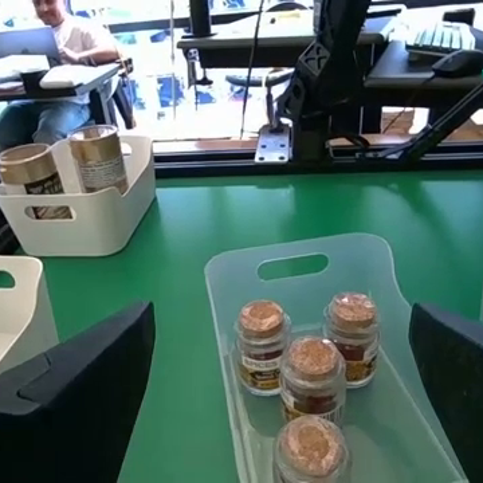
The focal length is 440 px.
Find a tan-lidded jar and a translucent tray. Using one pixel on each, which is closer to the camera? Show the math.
Tan-lidded jar: at (94, 141), depth ≈ 48.8 cm
Translucent tray: at (401, 450), depth ≈ 27.4 cm
Compare the depths: 27.4 < 48.8
Closer to the camera: translucent tray
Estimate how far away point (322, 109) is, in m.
0.62
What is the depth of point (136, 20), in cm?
296.8
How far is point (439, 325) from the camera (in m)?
0.09
